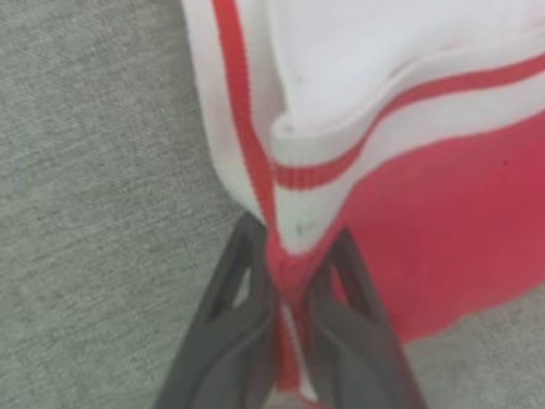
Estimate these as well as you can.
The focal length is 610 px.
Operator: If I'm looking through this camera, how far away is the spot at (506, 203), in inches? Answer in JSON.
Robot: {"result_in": 5.8}
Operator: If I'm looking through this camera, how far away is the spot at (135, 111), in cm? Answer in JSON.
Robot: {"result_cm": 14.3}
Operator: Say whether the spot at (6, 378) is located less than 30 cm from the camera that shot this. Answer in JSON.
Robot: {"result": true}
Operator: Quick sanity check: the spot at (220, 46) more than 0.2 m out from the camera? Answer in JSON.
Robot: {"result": false}
